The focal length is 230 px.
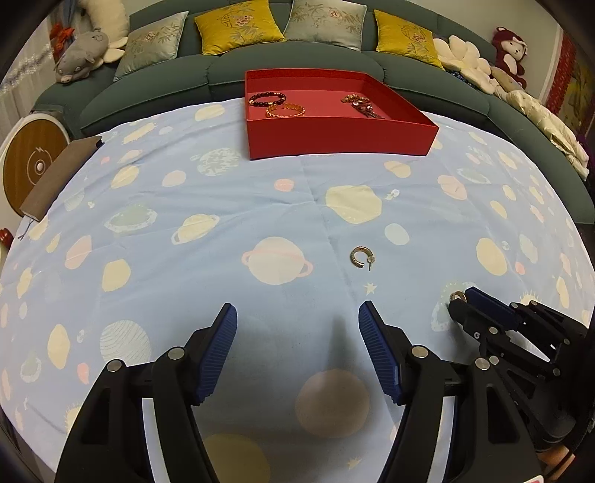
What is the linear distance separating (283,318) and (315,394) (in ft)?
0.179

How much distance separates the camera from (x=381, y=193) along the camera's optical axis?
216mm

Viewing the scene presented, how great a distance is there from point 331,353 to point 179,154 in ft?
0.908

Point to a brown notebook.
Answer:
(59, 174)

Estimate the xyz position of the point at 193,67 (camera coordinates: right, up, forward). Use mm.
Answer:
(-416, 723, 628)

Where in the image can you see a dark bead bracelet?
[267,98]

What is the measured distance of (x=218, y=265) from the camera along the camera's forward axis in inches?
6.57

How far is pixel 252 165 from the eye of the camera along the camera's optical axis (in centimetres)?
23.0

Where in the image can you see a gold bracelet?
[286,110]

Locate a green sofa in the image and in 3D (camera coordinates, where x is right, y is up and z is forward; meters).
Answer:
[167, 81], at (-0.514, 0.657, 0.610)

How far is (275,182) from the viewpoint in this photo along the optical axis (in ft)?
0.714

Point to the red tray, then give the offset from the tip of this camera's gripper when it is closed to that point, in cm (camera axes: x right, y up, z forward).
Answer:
(334, 137), offset (3.9, 15.7, 9.8)

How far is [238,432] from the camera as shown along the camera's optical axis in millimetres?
105

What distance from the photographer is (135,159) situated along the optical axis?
0.801 feet

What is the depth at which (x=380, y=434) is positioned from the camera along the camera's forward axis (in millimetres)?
105

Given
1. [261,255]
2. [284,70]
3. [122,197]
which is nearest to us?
[261,255]

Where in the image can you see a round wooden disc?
(29,159)

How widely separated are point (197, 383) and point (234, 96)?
0.943 meters

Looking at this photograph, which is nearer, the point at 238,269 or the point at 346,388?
the point at 346,388

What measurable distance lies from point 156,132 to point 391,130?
34.5 centimetres

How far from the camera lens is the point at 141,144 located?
0.266m

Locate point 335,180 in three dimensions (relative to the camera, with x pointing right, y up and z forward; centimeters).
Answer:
(3.7, 7.0, 22.3)

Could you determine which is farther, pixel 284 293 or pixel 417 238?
pixel 417 238
